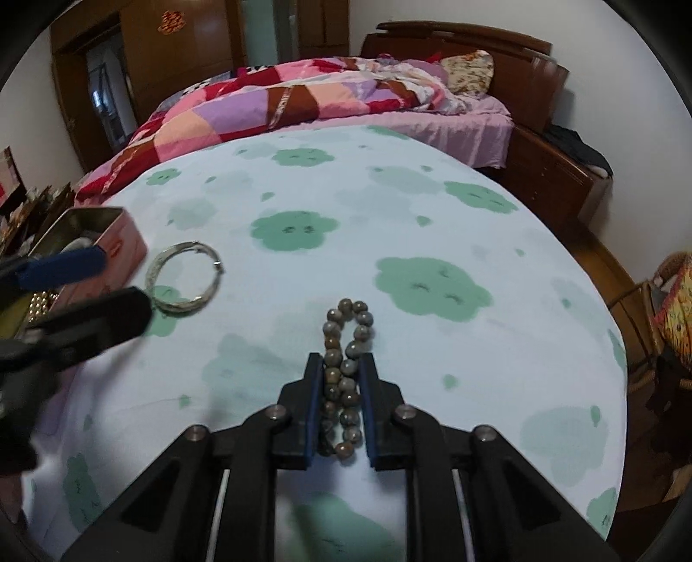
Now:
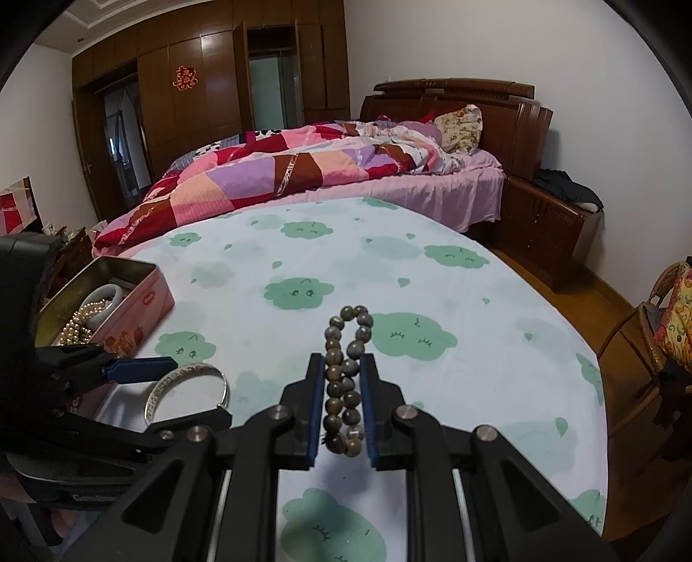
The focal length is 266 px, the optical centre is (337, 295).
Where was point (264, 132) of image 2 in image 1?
[257, 67]
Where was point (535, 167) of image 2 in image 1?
[546, 121]
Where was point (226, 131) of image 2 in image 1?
[217, 69]
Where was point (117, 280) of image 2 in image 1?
[89, 233]
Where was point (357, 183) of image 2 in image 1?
[357, 117]
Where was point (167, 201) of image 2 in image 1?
[151, 142]
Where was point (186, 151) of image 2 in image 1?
[173, 92]
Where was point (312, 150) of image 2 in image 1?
[308, 82]
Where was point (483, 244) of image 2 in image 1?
hidden
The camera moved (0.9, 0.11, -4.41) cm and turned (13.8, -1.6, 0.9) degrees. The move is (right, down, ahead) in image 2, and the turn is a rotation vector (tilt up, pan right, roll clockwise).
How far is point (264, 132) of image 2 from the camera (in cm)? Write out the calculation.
In image 1: (257, 67)
Lens distortion: too large to triangulate
Depth ≈ 183.2 cm
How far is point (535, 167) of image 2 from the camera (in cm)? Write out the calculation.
In image 1: (546, 121)
Lens distortion: too large to triangulate
Depth ≈ 103.5 cm
